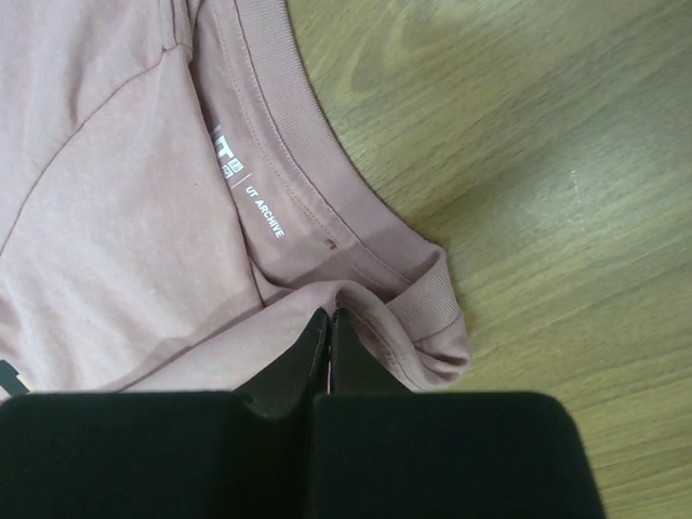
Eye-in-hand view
[INFO] point [668, 178] distance from lens: 14.4 centimeters.
[INFO] point [265, 235] behind point [439, 98] (depth): 3.5 centimeters.
[INFO] point [630, 370]/point [668, 51] farther from lens: Point [630, 370].
